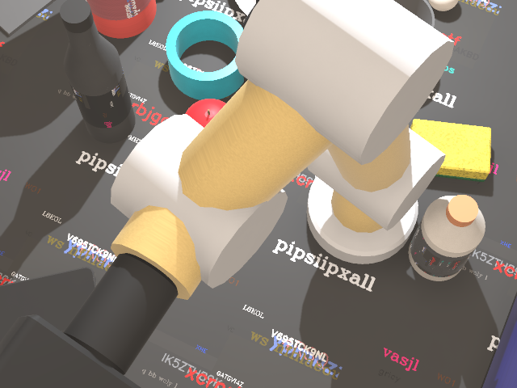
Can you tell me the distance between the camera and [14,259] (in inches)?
39.21

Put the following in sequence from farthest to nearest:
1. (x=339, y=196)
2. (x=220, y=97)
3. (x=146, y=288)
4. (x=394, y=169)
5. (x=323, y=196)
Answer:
1. (x=220, y=97)
2. (x=323, y=196)
3. (x=339, y=196)
4. (x=394, y=169)
5. (x=146, y=288)

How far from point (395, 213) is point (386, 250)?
0.127 metres

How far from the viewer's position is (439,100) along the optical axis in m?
1.079

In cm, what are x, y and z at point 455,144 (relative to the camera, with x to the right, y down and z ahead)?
(23.1, -5.8, 102.5)

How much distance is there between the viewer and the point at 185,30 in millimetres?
1070

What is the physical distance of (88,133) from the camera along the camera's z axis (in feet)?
3.475

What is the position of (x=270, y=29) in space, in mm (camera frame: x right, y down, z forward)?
(7, -100, 532)

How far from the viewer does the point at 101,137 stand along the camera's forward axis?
1042 millimetres

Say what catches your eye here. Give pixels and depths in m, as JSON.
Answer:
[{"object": "bottle", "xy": [447, 237], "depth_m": 0.892}]

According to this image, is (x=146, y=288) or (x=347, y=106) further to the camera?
(x=146, y=288)

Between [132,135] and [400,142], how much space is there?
17.23 inches

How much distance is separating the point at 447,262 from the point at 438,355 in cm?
10.8

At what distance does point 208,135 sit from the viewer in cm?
62.5

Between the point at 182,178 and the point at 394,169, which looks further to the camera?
the point at 394,169

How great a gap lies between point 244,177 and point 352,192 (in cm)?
27.4

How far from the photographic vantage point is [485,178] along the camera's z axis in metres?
1.026

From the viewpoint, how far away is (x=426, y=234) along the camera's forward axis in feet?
2.975
